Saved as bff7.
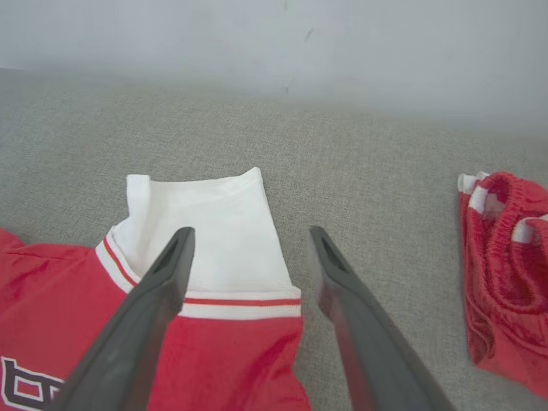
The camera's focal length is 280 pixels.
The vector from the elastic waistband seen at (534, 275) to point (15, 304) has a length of 0.35 metres.
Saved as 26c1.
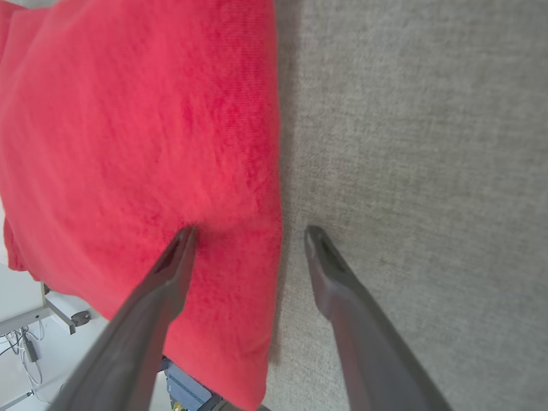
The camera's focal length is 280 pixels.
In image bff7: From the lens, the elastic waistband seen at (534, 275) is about 0.18 metres away.
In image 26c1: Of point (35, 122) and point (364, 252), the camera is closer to point (364, 252).
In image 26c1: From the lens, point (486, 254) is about 0.07 metres away.
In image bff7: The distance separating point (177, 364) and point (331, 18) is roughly 0.39 metres.
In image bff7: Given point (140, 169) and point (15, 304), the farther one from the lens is point (140, 169).
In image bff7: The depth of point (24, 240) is 0.22 metres.
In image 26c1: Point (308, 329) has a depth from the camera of 0.11 metres.
